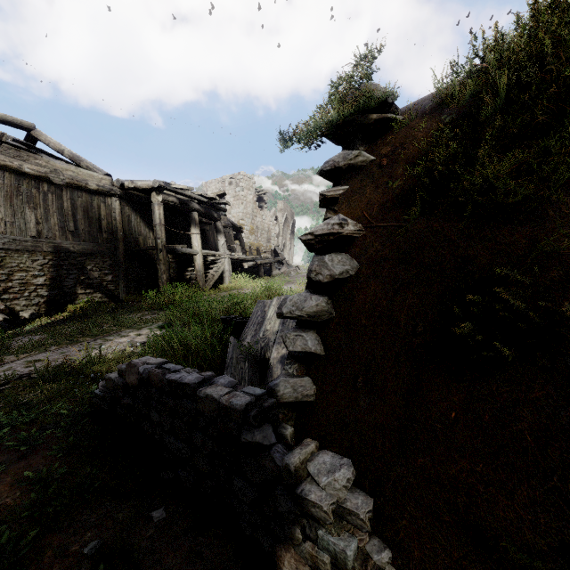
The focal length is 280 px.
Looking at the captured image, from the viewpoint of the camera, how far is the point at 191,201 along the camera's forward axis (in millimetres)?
13531

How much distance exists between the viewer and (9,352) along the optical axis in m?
5.39

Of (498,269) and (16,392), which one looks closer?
(498,269)

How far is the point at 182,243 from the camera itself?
1598cm

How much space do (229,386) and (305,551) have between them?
98 cm

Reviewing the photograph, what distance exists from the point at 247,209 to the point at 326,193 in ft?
93.0

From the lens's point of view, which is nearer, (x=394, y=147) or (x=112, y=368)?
(x=394, y=147)

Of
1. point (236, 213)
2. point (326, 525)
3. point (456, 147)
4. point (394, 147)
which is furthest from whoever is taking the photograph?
point (236, 213)

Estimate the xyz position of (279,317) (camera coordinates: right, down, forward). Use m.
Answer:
(-0.04, 0.22, 1.96)

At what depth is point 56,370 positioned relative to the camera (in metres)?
4.42

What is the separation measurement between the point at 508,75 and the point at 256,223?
29742 mm

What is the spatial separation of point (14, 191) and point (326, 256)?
37.9 feet

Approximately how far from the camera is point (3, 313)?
8.19m

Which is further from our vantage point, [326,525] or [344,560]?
[326,525]

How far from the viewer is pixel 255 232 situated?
3023 cm

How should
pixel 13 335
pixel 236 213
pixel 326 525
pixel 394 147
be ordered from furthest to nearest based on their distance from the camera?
pixel 236 213, pixel 13 335, pixel 394 147, pixel 326 525

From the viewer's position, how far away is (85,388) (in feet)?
12.5

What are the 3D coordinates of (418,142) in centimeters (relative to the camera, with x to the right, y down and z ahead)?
(79, -84, 169)

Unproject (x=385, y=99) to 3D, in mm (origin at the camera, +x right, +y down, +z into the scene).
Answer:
(634, -1175, 1804)

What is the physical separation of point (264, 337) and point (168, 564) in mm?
3242

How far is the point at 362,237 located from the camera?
1884mm

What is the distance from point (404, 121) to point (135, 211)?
13.8 metres

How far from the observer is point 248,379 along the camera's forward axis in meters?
3.50
